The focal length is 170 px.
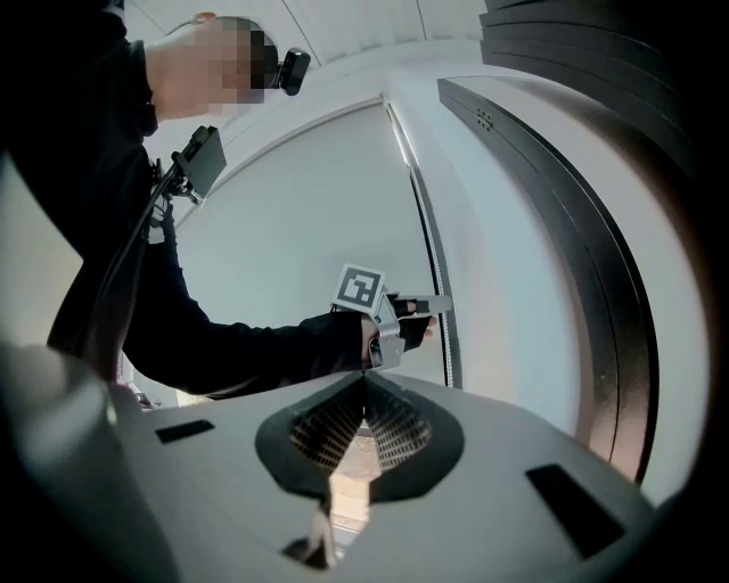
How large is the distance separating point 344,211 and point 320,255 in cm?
18.2

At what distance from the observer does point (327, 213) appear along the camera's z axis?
601 millimetres

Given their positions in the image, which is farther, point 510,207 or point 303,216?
point 303,216

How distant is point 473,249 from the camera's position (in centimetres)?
22.2

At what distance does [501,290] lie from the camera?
0.153 metres

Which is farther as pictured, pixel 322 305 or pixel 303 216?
pixel 303 216

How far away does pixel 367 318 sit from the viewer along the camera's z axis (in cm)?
24.2

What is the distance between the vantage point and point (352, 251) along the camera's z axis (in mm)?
529

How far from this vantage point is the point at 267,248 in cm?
66.2

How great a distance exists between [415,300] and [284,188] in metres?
0.848

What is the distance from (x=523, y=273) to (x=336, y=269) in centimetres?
46.7

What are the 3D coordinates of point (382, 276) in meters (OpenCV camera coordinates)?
(0.025, -0.017, 0.246)

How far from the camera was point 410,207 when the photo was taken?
50.3 centimetres

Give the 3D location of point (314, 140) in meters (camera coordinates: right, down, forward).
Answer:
(-0.284, -0.840, 0.784)

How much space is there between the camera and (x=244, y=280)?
66.6 centimetres

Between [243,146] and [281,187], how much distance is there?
733 millimetres

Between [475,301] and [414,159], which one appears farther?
[414,159]

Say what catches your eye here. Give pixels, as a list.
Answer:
- chain [448, 350]
